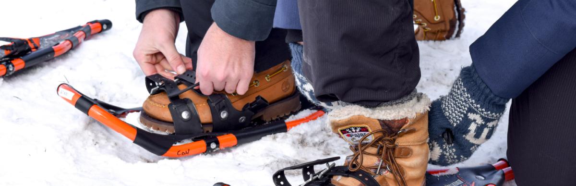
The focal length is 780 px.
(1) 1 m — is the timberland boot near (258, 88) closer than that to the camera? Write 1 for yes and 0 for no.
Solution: 0
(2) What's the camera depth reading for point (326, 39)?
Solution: 1.02 m
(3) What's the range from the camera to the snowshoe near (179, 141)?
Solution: 1.36 m
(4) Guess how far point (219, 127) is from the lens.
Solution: 1.40 m
